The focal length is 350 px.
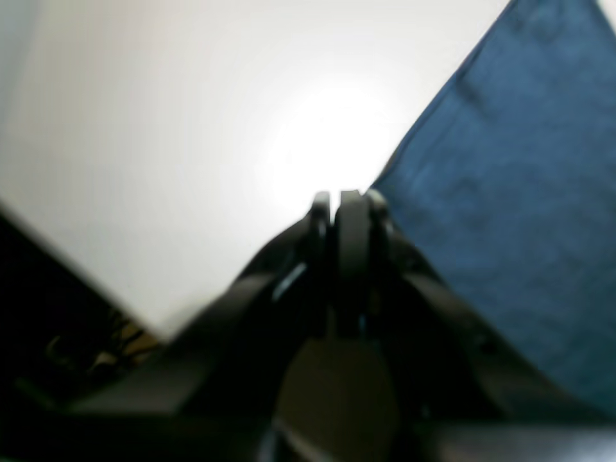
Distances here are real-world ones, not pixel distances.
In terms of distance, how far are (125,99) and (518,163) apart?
0.856ft

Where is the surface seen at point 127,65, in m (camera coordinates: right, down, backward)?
(-0.088, -0.081, -0.179)

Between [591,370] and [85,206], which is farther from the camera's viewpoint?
[591,370]

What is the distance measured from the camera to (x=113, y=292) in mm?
157

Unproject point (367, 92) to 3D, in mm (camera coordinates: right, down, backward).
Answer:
(38, -88, -221)

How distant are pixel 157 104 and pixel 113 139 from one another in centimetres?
2.7

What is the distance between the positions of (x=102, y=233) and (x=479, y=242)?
0.709 feet

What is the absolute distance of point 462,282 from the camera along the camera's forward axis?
8.52 inches

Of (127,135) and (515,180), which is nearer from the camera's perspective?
(127,135)

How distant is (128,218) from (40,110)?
0.198 feet

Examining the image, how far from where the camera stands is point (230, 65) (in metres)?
0.196

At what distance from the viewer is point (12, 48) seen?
0.542 feet

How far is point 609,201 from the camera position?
0.915 feet

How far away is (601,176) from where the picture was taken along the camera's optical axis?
0.928 feet

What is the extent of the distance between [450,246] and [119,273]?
0.185m

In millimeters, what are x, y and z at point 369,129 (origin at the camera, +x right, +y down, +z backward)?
(39, -63, -216)

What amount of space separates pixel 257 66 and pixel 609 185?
1.018ft

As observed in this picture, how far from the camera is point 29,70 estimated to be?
0.165 m

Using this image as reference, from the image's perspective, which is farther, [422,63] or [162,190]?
[422,63]

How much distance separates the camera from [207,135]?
0.184m

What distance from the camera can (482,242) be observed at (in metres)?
0.228
